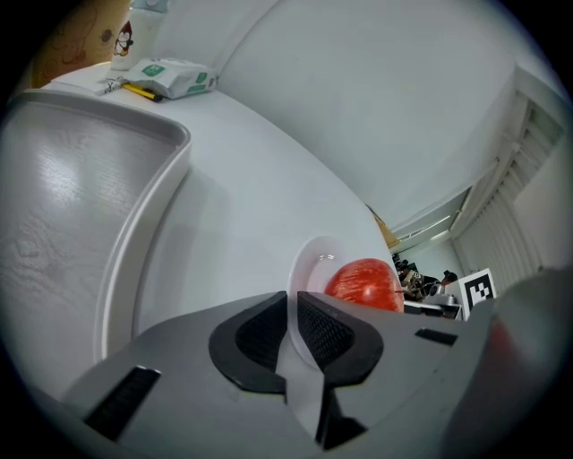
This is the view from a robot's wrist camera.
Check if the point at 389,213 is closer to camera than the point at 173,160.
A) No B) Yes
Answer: A
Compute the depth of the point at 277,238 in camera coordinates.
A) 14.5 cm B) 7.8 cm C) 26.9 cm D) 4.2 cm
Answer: A
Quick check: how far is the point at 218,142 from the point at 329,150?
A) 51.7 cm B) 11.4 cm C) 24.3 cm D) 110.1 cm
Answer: A
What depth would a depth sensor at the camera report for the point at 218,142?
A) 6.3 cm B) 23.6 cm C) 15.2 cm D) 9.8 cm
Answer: C
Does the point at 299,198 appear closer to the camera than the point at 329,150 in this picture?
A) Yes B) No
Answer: A
